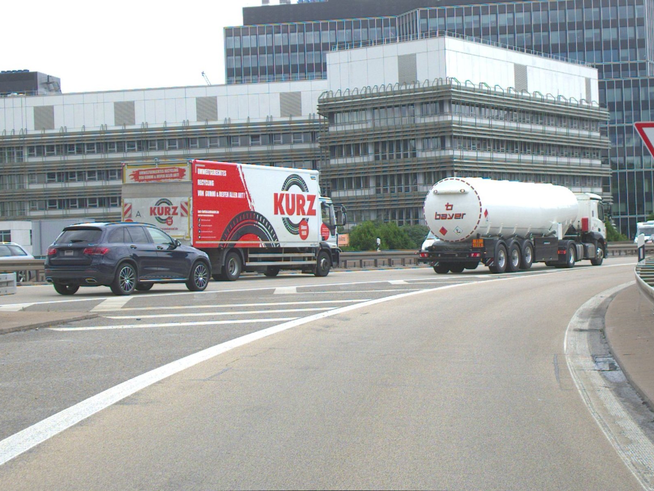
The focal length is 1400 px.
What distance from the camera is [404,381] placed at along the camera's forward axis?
1396cm

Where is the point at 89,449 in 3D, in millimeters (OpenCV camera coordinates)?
(-1633, 1388, 9633)

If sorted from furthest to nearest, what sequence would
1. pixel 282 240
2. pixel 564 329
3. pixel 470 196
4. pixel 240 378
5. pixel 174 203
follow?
pixel 470 196 → pixel 282 240 → pixel 174 203 → pixel 564 329 → pixel 240 378

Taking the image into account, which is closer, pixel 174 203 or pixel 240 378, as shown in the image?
pixel 240 378

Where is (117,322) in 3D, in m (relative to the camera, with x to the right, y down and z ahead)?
(-3.30, 1.20, 22.07)

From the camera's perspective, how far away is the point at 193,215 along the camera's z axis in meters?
39.8

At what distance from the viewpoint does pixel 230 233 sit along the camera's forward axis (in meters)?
41.4

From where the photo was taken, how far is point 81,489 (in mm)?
8244

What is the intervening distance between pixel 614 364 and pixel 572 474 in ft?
23.4

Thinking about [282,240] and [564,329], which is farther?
[282,240]

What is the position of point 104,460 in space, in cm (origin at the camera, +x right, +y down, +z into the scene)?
(-146, 140, 920)

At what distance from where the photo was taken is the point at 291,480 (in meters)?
8.52

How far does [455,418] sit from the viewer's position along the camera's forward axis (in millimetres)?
11403

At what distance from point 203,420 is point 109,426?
76 cm

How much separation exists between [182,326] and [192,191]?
19.0 metres

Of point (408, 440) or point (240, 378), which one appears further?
point (240, 378)

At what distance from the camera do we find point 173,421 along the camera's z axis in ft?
36.0

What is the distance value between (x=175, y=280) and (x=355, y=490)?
80.0 ft

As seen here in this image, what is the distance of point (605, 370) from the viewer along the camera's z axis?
1515 cm

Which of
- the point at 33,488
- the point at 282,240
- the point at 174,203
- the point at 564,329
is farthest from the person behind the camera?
the point at 282,240

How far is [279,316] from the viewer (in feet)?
77.9

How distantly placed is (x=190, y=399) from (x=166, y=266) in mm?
19823

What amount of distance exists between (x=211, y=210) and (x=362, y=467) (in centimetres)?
3180
